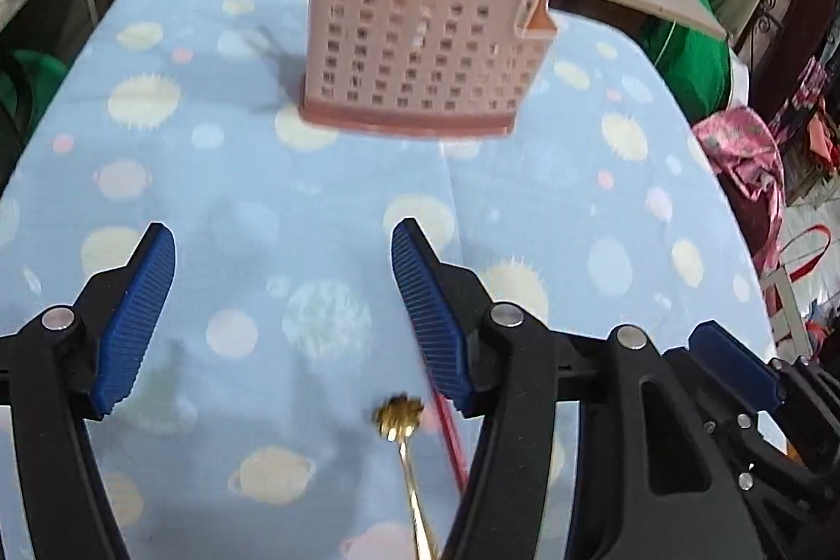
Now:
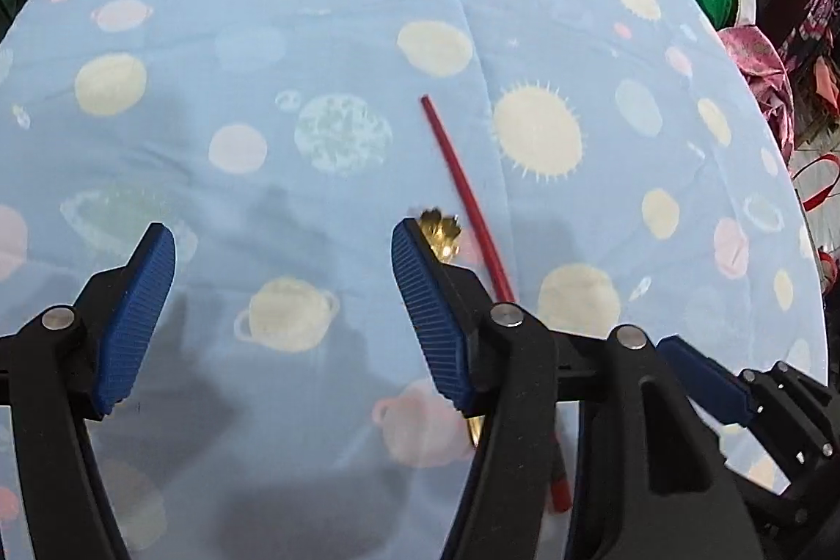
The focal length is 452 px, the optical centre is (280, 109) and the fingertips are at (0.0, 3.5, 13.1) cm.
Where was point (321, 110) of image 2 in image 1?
[308, 297]
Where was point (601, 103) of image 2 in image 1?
[574, 271]
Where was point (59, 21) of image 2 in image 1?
[63, 178]
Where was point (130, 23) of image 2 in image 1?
[131, 191]
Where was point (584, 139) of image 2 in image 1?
[551, 309]
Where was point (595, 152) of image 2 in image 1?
[560, 322]
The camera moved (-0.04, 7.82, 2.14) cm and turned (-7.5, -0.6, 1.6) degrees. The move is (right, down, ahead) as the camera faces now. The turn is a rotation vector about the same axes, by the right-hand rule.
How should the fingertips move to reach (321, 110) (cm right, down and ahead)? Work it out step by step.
Match in image 1: (308, 297)
Lens distortion: too large to triangulate
Estimated depth ≈ 24.7 cm
Right of the camera = (x − centre x) × depth / focal length = (321 − 280) × 24.7 / 452 = 2.2 cm
Down from the camera = (y − centre y) × depth / focal length = (110 − 109) × 24.7 / 452 = 0.1 cm
Offset = (right, down, depth) − fingertips = (2.2, 0.1, 24.7) − (0.0, 3.5, 13.1) = (2.2, -3.4, 11.6) cm
Between the fingers? no
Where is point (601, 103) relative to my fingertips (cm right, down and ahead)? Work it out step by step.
Match in image 1: (574, 271)
Lens distortion: too large to triangulate
Estimated depth ≈ 24.9 cm
Right of the camera ≈ 21.7 cm
Down from the camera ≈ -0.3 cm
Offset = (right, down, depth) − fingertips = (21.7, -0.3, 24.9) − (0.0, 3.5, 13.1) = (21.7, -3.8, 11.8) cm
Between the fingers? no
